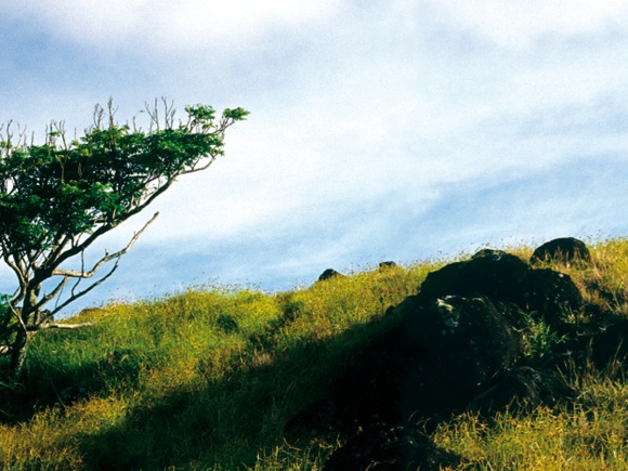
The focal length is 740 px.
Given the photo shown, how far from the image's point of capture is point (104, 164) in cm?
1680

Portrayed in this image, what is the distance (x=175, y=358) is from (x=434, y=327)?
557 cm

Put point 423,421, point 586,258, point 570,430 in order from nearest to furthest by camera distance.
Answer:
1. point 570,430
2. point 423,421
3. point 586,258

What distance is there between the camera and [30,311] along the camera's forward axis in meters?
15.8

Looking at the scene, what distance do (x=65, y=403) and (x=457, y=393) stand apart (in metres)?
7.52

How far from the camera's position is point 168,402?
12.6 meters

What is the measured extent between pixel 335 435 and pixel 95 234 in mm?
8211

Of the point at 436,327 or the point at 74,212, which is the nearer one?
the point at 436,327

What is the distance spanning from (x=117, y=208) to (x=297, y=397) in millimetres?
6770

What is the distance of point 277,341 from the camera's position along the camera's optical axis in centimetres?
1466

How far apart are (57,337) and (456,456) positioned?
39.0 ft

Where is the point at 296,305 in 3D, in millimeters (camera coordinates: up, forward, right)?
(-1567, 16522, -395)

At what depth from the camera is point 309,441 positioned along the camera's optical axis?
414 inches

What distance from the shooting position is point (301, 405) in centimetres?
1193

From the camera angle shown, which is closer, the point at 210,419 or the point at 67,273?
the point at 210,419

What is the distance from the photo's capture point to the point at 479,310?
39.3 ft

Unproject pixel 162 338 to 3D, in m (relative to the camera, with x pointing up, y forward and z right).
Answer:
(-2.23, 16.12, -3.26)

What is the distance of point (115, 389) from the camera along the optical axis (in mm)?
13950

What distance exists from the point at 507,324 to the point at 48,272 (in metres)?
9.57

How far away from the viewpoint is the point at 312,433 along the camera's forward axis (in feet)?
35.4

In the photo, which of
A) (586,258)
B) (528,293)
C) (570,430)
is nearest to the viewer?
(570,430)

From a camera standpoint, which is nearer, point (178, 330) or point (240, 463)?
point (240, 463)

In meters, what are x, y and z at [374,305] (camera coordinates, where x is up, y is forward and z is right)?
(-1.43, 15.04, 1.22)
